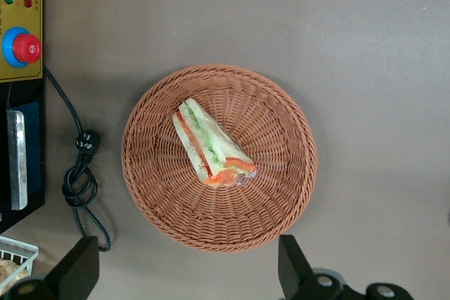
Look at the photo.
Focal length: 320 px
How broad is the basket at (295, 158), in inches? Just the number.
11.6

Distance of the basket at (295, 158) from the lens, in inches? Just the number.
18.9

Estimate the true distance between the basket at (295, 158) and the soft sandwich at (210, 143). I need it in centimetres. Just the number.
13.6

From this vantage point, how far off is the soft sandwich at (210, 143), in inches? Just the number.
17.1

